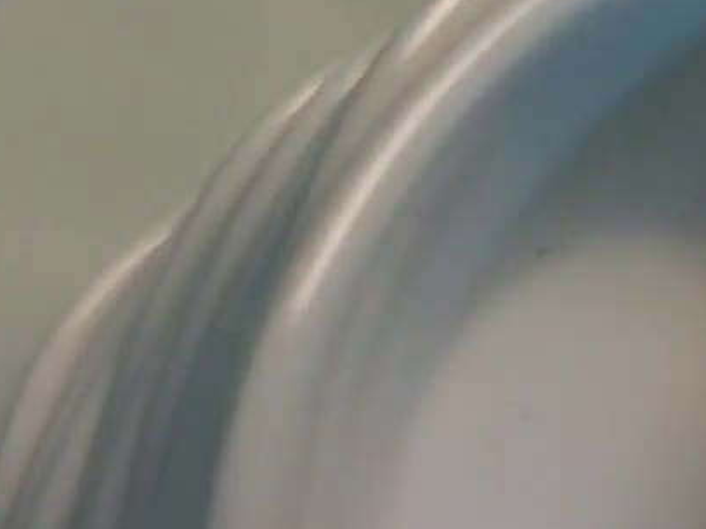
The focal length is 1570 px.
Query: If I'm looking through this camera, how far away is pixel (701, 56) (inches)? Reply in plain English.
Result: Pixel (701, 56) appears at a camera distance of 6.6 in.
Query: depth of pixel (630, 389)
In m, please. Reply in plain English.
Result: The camera is separated from pixel (630, 389) by 0.178 m.
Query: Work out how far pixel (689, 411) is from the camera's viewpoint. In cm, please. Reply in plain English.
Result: Pixel (689, 411) appears at a camera distance of 18.3 cm.
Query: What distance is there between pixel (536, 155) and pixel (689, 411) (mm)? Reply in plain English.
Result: The segment joining pixel (536, 155) and pixel (689, 411) has a length of 43 mm.
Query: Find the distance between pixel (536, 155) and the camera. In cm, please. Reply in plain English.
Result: The estimated depth of pixel (536, 155) from the camera is 15.9 cm.
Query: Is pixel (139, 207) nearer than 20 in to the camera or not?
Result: yep
